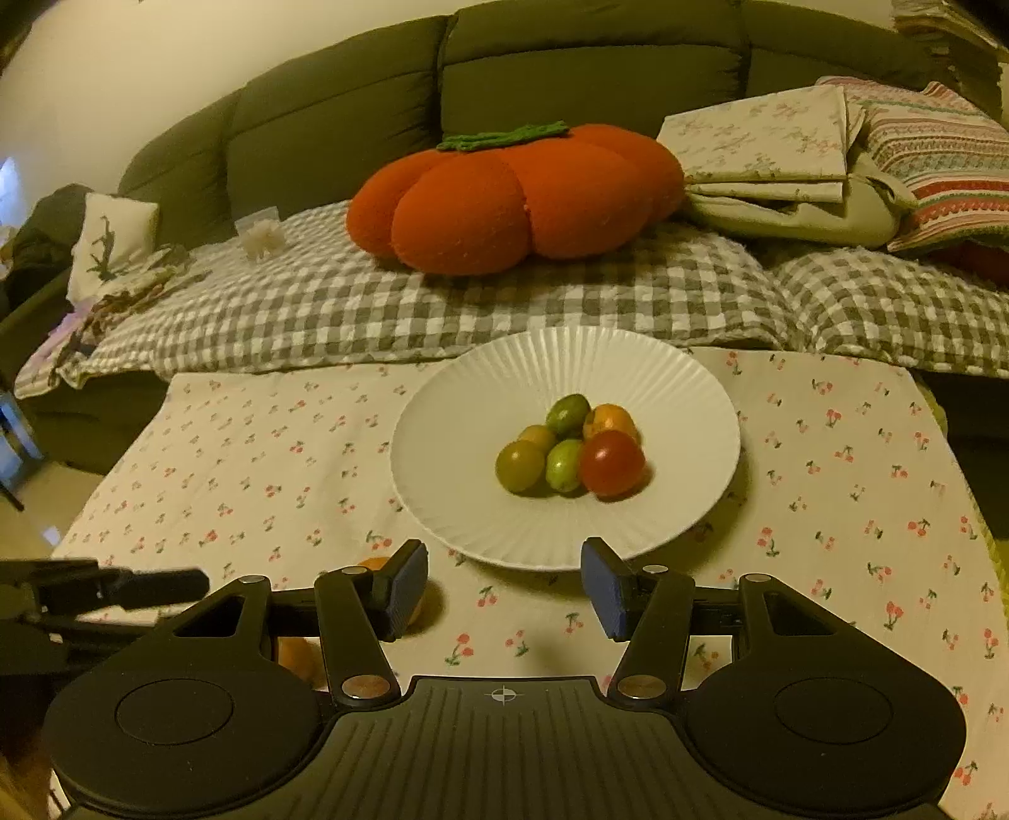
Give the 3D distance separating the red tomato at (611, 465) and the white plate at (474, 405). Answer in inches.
about 4.6 inches
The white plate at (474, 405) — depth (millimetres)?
about 325 millimetres
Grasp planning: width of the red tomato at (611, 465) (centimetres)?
about 3.7 centimetres
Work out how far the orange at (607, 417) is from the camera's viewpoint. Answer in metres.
about 0.277 metres
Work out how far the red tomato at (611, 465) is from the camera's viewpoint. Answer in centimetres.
about 24.7 centimetres
